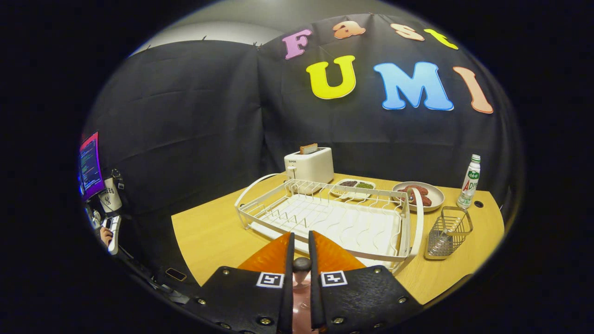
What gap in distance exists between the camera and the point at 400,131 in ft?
1.81

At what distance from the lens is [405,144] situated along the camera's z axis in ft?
1.81

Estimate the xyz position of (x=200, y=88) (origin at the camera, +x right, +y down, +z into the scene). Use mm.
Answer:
(-648, -619, 659)

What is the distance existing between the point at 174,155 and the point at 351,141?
39.77 inches

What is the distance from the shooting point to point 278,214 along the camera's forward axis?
441 millimetres

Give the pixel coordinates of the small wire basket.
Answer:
(448, 232)

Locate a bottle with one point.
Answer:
(468, 182)

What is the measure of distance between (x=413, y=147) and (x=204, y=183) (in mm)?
1178

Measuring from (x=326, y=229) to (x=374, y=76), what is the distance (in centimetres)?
77.1

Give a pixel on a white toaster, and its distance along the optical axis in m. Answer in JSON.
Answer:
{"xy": [309, 165], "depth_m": 0.531}

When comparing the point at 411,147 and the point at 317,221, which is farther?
the point at 411,147

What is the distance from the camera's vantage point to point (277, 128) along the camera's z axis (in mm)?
1010

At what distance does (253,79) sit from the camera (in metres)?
0.87

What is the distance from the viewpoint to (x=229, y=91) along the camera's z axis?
79.7cm

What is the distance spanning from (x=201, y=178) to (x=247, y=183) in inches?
13.33

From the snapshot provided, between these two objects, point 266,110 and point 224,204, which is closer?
point 224,204

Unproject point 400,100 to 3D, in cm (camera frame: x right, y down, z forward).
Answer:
(43.7, -37.0, 49.9)

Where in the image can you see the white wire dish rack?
[325, 218]

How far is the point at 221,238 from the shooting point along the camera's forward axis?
316 millimetres

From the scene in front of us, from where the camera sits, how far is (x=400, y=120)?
536mm

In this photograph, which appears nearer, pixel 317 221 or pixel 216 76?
pixel 317 221
